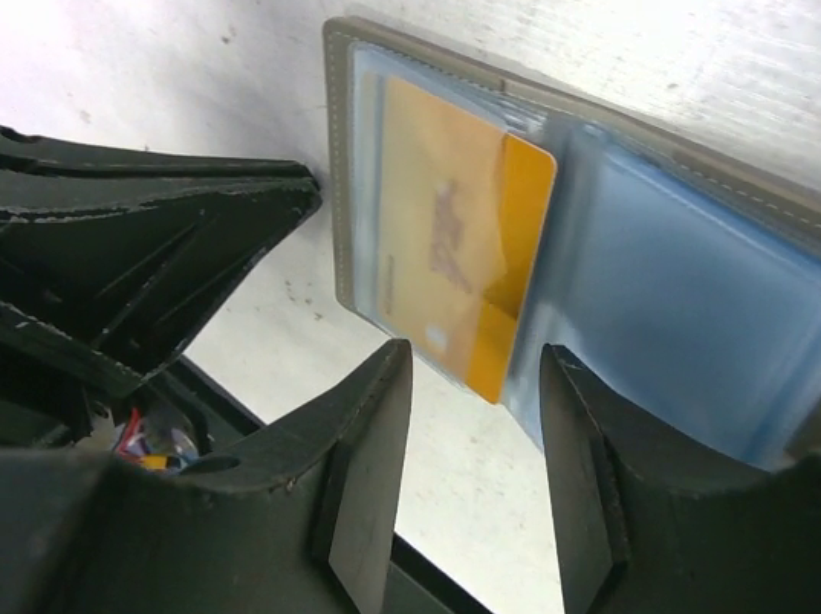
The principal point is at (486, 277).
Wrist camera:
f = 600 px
Operator: Along the camera axes (x right, y down, z forward), how far is the gold credit card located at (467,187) from the camera in each direction? Give signed values in centimeters.
Robot: [-0.5, -2.3, 15.5]
